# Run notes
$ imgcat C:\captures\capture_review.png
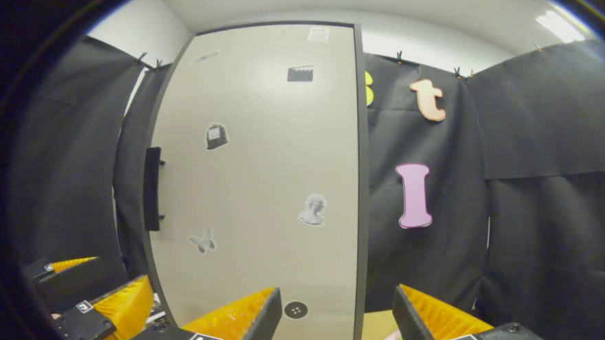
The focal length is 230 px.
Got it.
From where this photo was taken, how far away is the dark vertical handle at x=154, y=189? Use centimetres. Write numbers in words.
twenty-nine centimetres
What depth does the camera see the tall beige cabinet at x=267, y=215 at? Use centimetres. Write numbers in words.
thirty-three centimetres
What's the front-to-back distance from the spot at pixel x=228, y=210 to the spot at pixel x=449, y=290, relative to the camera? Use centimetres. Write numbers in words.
forty-seven centimetres
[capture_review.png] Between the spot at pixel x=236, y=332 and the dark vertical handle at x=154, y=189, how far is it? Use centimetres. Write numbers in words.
thirty centimetres
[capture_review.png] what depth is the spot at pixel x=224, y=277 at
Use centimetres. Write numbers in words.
thirty-one centimetres
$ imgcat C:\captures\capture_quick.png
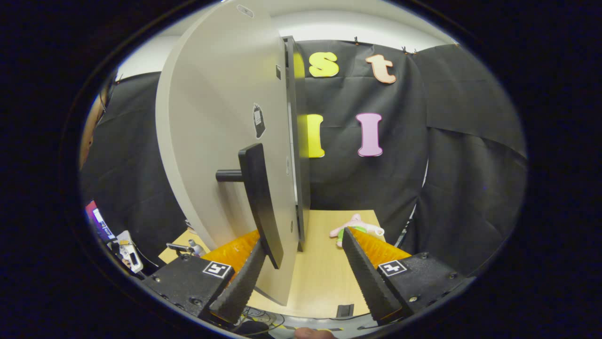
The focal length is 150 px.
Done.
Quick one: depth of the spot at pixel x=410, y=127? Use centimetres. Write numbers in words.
sixty-two centimetres
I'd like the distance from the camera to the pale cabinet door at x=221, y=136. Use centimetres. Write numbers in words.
eleven centimetres
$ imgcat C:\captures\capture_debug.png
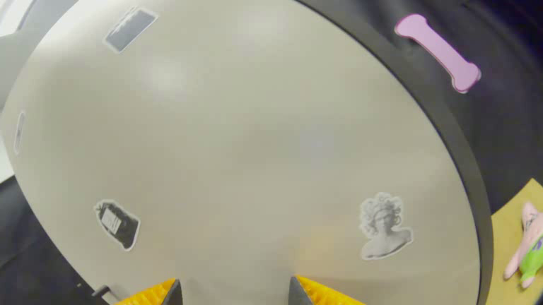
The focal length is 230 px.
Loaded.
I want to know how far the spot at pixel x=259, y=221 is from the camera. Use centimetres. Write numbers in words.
twelve centimetres
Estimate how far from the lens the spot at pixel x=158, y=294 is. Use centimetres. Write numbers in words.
nine centimetres
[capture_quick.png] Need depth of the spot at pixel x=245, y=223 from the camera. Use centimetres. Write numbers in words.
fourteen centimetres
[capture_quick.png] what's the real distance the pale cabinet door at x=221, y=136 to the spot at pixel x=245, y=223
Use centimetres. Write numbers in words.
ten centimetres
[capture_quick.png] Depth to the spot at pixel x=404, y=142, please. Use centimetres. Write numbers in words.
sixty-five centimetres
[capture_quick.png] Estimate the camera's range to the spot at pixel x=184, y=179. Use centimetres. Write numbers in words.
seven centimetres
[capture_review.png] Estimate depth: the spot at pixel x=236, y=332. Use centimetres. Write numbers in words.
eight centimetres
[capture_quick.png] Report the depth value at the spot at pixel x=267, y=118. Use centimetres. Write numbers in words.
twenty-one centimetres
